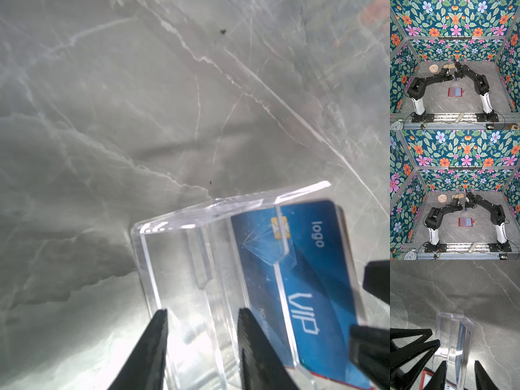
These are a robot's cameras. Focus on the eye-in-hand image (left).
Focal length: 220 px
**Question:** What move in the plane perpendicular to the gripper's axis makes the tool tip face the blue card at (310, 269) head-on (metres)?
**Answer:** 0.050 to the right, 0.012 up

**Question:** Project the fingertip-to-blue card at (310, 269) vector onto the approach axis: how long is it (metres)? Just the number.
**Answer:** 0.016

